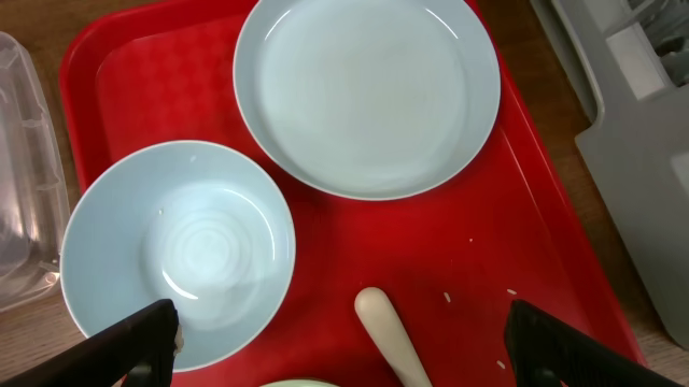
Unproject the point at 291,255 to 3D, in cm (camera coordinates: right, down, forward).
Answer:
(-2.8, 3.2, 18.4)

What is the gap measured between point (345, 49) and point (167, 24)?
0.431ft

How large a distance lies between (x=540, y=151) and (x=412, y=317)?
0.477ft

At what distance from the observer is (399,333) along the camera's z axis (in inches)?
8.60

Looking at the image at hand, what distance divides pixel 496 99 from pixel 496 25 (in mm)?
85

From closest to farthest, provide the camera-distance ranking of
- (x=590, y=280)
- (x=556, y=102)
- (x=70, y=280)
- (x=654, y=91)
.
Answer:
(x=70, y=280)
(x=654, y=91)
(x=590, y=280)
(x=556, y=102)

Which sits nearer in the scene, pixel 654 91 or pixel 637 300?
pixel 654 91

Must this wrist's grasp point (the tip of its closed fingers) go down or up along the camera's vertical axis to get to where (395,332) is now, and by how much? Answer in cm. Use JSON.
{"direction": "down", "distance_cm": 5.3}

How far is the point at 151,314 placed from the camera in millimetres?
83

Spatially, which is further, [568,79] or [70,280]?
[568,79]

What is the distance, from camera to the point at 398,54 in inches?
10.45

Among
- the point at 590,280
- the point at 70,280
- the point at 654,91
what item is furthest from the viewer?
the point at 590,280

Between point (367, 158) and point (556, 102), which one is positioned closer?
point (367, 158)

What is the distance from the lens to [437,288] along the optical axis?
232 mm

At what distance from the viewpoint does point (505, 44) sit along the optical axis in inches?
10.96

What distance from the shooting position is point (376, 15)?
0.271 meters

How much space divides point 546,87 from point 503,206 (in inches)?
4.21

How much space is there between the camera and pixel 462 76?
0.262 metres

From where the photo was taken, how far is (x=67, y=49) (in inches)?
9.21

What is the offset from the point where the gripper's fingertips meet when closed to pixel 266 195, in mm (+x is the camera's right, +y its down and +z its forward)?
(-46, -33, 112)

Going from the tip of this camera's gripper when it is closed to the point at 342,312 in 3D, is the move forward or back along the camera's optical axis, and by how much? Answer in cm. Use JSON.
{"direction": "forward", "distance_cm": 13.0}

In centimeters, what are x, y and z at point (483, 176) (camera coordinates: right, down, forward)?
(10.0, -1.3, 25.1)

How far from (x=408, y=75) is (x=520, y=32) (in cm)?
10.6

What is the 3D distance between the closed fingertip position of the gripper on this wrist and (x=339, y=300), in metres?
0.135

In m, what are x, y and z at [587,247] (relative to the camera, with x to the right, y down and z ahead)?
(0.161, 0.035, 0.230)

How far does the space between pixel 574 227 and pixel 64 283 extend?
0.989ft

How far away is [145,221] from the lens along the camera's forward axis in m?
0.219
